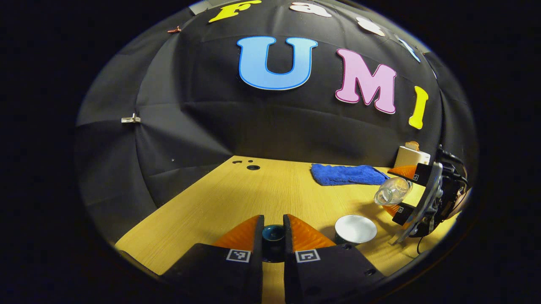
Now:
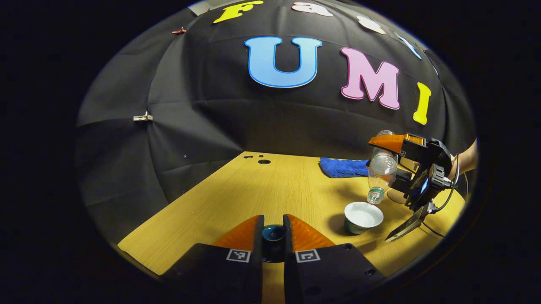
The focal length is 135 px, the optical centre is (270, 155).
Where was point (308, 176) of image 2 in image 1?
[299, 183]
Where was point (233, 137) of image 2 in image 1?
[222, 140]
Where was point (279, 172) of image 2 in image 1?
[269, 177]
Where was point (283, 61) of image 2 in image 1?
[276, 61]
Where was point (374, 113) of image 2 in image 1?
[368, 118]
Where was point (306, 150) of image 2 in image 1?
[297, 155]
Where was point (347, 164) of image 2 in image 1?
[339, 170]
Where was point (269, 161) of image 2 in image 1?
[258, 167]
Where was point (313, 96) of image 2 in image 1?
[306, 99]
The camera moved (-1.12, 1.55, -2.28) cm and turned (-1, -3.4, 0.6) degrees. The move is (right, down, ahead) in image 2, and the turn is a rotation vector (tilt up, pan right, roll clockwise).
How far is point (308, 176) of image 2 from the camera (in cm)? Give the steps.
Match in image 1: (299, 183)
Lens distortion: small
With the camera's turn undone = (299, 183) rotated by (1, 3.4, -0.6) degrees = (308, 181)
Disparity in y = 181 − 176 = 5 px, too small to triangulate
Depth ≈ 45.3 cm
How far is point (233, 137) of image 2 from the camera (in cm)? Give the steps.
Match in image 1: (222, 140)
Lens distortion: small
With the camera's turn undone = (222, 140) rotated by (1, 3.4, -0.6) degrees = (231, 138)
Disparity in x = 231 − 233 = -2 px, too small to triangulate
Depth ≈ 65.6 cm
